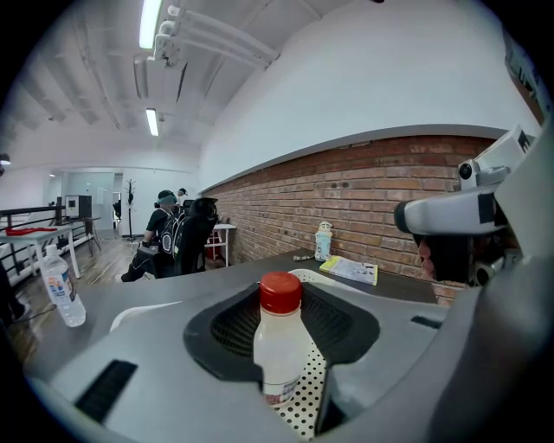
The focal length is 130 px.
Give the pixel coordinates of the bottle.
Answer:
[279, 347]

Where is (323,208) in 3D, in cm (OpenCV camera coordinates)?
(29.3, -7.1, 82.2)

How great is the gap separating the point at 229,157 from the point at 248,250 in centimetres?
131.5

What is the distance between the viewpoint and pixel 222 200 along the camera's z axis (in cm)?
225.7

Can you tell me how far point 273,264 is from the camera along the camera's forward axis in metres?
0.649

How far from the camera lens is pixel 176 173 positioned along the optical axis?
3434 millimetres

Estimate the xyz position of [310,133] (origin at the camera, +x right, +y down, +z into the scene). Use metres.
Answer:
(0.200, -0.537, 0.717)

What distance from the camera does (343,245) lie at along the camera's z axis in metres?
0.723

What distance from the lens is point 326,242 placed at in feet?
2.246

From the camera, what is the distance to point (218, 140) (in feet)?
7.253

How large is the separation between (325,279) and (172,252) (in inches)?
53.12

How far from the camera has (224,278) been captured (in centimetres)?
47.1

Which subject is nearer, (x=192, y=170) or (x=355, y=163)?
(x=355, y=163)

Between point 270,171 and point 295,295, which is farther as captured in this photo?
point 270,171

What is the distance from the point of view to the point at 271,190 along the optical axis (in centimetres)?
121.3

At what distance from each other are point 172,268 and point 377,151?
5.670ft

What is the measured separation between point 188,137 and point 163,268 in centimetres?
415.1

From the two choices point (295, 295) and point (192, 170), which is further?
point (192, 170)
